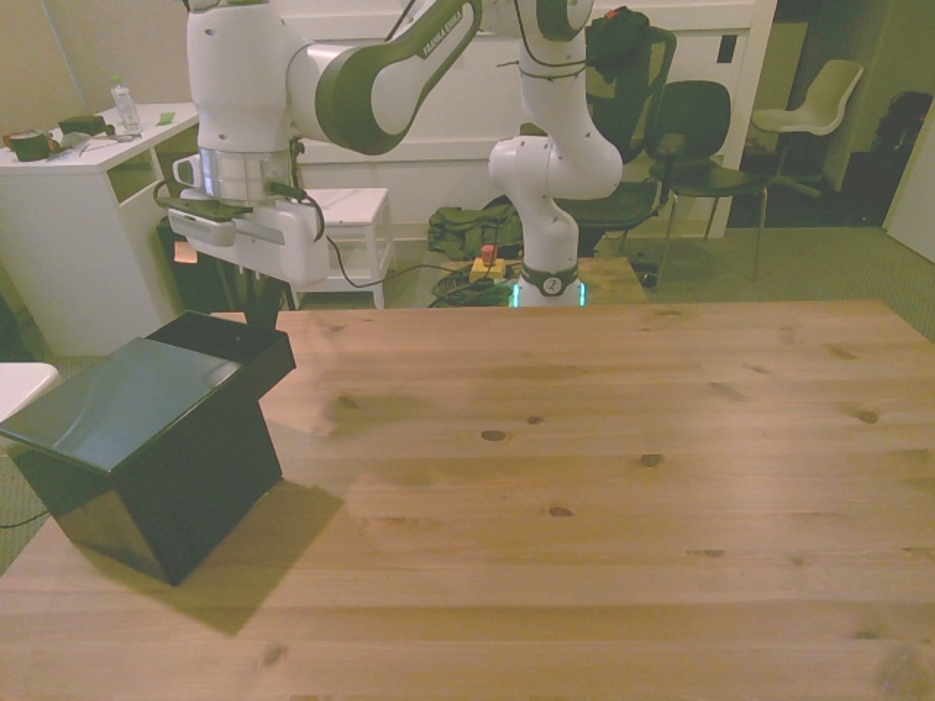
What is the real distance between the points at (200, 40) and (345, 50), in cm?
12.5
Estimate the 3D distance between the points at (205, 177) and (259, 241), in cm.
7.7
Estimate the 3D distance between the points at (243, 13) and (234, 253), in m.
0.229
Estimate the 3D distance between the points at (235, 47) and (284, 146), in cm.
9.5
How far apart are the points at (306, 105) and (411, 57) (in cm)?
11.3
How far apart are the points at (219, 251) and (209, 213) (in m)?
0.041
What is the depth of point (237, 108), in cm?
52.5
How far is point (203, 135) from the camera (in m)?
0.542
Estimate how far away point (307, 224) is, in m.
0.555
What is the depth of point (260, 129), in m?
0.543
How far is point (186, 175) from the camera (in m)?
0.593
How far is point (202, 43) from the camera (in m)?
0.503
